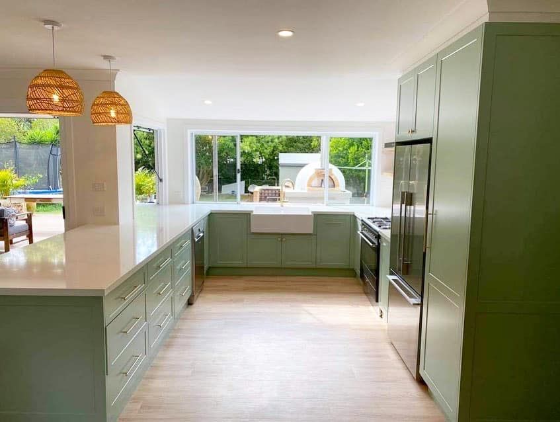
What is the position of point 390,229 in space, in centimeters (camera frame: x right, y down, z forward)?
(103, 18, 351)

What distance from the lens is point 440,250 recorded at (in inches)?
89.8

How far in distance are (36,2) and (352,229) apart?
4.00 meters

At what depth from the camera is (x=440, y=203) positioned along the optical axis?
2.27 meters

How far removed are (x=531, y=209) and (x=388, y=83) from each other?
2.79 m

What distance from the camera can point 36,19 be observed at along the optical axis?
7.53ft

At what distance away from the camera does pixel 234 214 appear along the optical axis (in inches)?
199

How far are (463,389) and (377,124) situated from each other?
13.7 ft

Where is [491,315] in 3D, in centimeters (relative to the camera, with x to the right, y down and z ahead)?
(112, 55, 200)

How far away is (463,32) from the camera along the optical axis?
7.00 ft

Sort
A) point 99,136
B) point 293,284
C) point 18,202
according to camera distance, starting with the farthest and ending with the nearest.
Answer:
point 18,202, point 293,284, point 99,136

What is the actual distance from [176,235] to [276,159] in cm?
285

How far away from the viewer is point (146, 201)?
5602 millimetres

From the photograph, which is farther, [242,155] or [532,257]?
[242,155]

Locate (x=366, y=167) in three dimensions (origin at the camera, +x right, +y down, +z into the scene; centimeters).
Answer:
(134, -67, 583)

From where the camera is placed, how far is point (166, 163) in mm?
5570

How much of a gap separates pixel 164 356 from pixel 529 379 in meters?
2.48

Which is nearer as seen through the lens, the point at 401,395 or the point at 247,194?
the point at 401,395

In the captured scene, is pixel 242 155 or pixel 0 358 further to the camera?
pixel 242 155

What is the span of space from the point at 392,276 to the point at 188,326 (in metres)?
1.91

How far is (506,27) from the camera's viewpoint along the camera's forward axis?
1805 millimetres

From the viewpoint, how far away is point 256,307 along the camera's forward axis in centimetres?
404

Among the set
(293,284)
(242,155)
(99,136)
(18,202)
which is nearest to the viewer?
(99,136)
